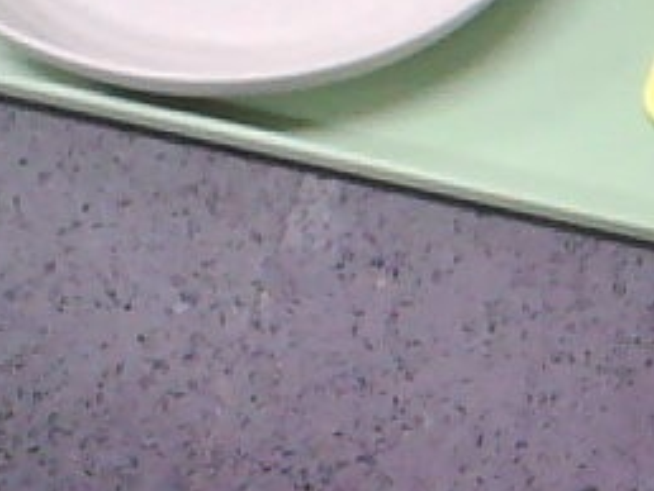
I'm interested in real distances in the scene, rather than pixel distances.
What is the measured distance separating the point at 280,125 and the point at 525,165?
7.5 centimetres

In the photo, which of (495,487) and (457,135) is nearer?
(495,487)

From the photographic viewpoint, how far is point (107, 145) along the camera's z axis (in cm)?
38.0

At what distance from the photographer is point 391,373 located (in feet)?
1.108

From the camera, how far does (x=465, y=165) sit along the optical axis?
1.208 ft

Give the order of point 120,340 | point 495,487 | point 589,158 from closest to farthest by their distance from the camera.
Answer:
point 495,487 < point 120,340 < point 589,158

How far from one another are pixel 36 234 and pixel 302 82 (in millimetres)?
88

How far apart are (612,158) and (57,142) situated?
0.166m

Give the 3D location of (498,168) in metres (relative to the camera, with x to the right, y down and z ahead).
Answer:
(0.051, -0.023, 0.368)

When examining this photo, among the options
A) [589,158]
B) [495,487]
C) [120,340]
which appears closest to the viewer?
[495,487]

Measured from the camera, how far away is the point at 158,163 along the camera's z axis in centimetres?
37.6

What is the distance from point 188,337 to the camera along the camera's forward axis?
345 mm

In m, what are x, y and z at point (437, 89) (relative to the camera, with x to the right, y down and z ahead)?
(0.034, -0.048, 0.384)

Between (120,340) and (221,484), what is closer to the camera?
(221,484)

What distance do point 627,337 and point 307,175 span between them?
0.344 ft

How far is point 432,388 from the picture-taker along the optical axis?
335mm

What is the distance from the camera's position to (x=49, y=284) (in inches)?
14.00

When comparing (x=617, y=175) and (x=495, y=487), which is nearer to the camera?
(x=495, y=487)

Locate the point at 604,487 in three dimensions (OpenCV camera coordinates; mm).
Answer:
(72, 63, 319)

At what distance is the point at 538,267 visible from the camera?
1.160ft

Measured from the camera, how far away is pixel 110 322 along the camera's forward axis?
1.144 feet

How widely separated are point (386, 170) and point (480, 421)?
77 mm

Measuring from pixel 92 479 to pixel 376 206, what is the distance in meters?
0.112
